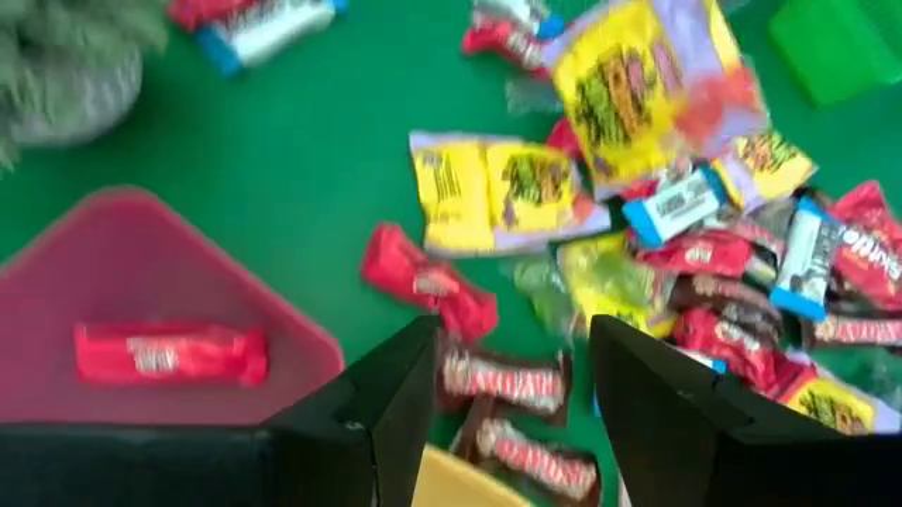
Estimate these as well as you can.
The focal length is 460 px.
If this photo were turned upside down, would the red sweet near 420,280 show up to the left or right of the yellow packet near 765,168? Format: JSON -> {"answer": "right"}
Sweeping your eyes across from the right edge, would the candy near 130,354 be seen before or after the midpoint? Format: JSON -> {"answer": "after"}
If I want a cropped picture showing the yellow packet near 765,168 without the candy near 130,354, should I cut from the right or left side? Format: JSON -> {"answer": "left"}
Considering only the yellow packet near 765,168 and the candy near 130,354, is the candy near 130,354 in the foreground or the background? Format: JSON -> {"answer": "the foreground"}
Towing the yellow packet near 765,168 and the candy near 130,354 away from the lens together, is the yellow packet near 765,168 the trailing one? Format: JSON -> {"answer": "no"}
